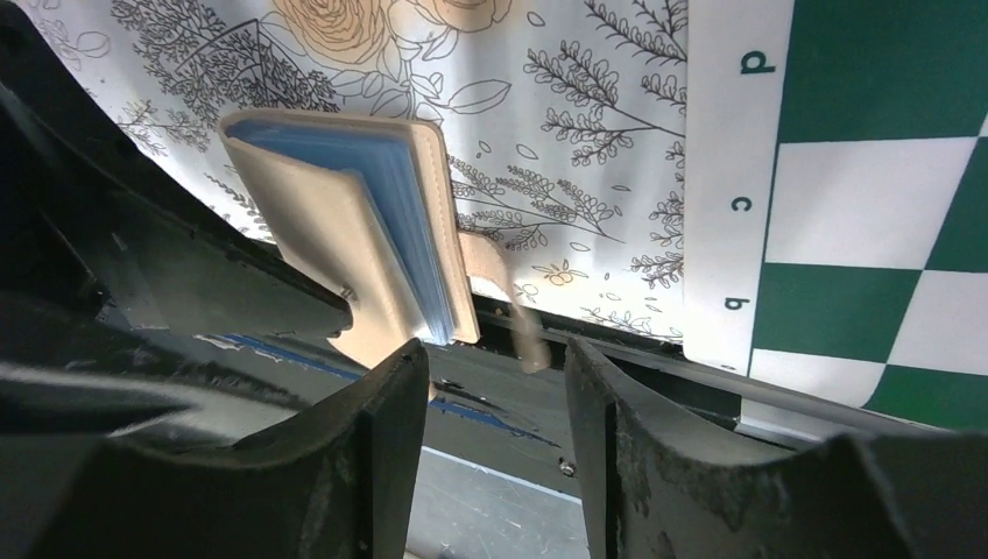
Sorting by position in the frame with the highest in the image listed first, which of the strap seen at [485, 264] or the wallet seen at [344, 174] comes first? the wallet
On a round trip from its current spot to the wallet seen at [344, 174] and back, does the gripper's outbound leg head left in the camera view? yes
From the camera's perspective, should a hand pushing the wallet seen at [344, 174] sideways toward the gripper start on its right or left side? left
Calling sorted(objects, key=lambda o: o.y) on pixel coordinates with y pointing down, which is last, the strap seen at [485, 264] or the wallet seen at [344, 174]? the strap
